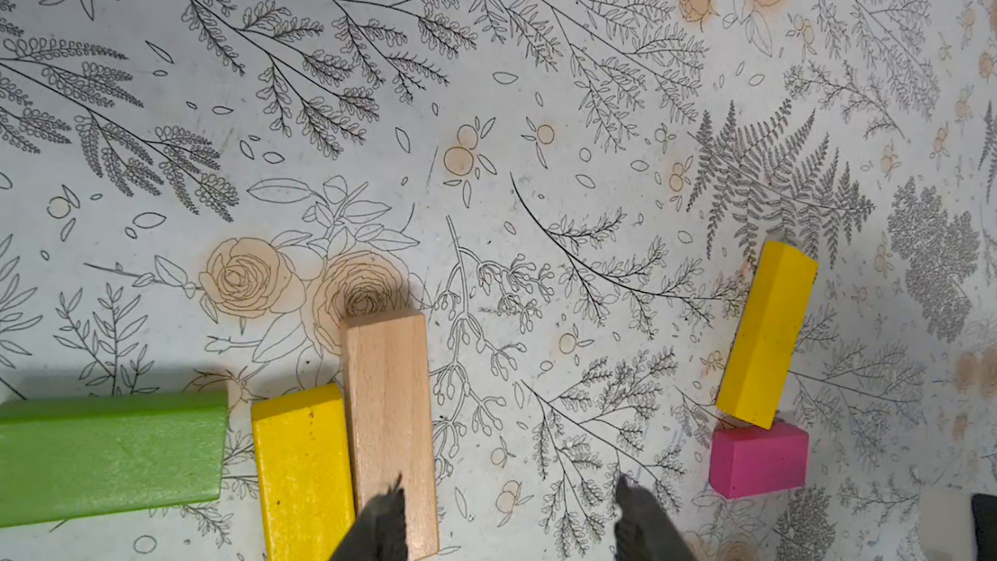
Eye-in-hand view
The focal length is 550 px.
Input: How much reach is still needed along the approach axis to get level with the yellow block seen at (787, 270)? A rough figure will do. Spell it out.
Output: eighteen centimetres
Input: How big is the sideways gap from the hand to the pink block seen at (755, 459), and which way? A rough figure will do. Spell it out.
Output: fourteen centimetres to the right
Input: What forward advance puts the fingertips level with the wood block seen at (382, 340)? A rough figure will do. Spell it out.
Output: ten centimetres
Input: Along the direction of approach, how far does the pink block seen at (755, 459) lie ahead of the tips? A rough figure will do. Spell it out.
Output: fourteen centimetres
